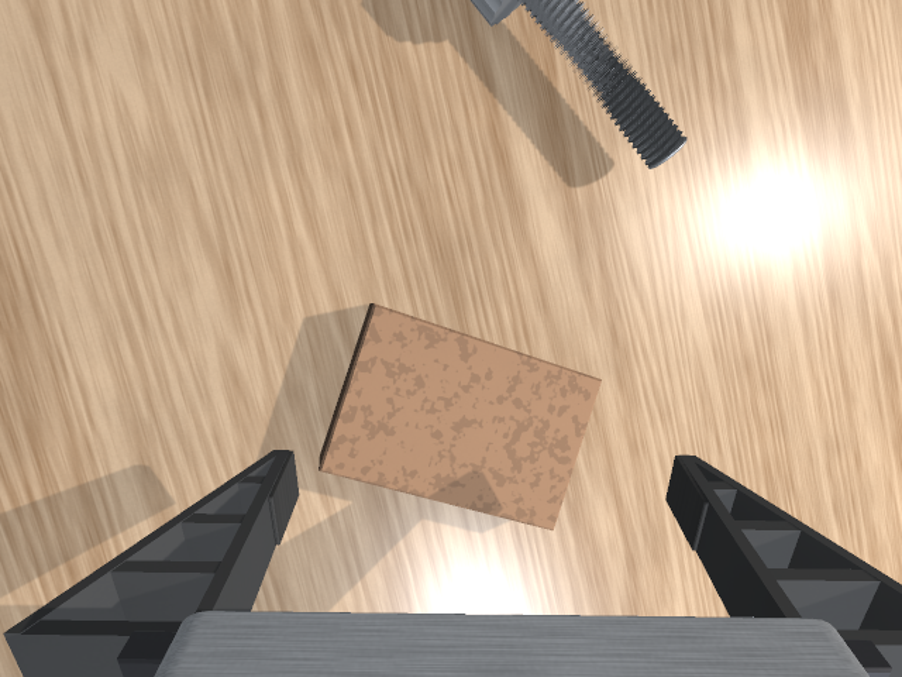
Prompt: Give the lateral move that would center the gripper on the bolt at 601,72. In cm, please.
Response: 4 right

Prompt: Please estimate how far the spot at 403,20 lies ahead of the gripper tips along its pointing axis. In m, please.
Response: 0.09

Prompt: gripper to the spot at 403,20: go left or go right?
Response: left

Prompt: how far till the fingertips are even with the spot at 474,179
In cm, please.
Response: 8

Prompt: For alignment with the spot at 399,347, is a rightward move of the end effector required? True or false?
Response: false

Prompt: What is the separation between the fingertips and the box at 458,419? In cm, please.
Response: 3

